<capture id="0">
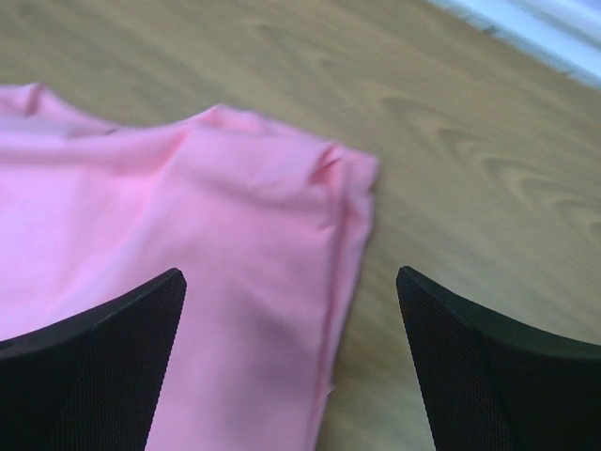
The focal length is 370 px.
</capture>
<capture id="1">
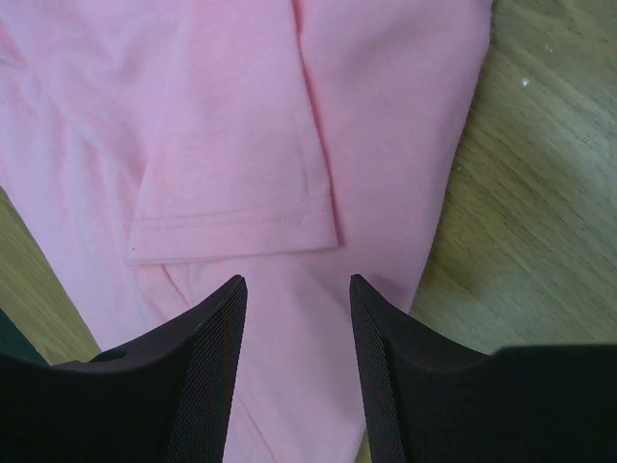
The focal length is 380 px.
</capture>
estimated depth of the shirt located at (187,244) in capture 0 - 0.208 meters
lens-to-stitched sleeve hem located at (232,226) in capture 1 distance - 0.191 meters
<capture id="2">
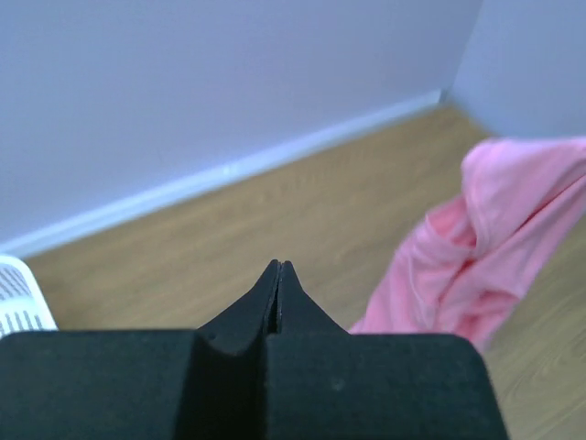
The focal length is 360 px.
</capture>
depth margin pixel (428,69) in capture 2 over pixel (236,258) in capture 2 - 0.193 meters
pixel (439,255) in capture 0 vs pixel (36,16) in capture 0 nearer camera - pixel (439,255) in capture 0
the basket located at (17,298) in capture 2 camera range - 0.502 meters
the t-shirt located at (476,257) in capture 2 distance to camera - 0.306 meters
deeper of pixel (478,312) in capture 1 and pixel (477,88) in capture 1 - pixel (478,312) in capture 1
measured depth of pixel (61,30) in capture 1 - 0.195 meters
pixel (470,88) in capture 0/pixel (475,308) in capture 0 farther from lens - pixel (470,88) in capture 0
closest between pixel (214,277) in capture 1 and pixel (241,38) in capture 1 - pixel (241,38) in capture 1
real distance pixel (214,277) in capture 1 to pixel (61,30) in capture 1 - 0.150 meters
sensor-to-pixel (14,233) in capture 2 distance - 0.577 meters
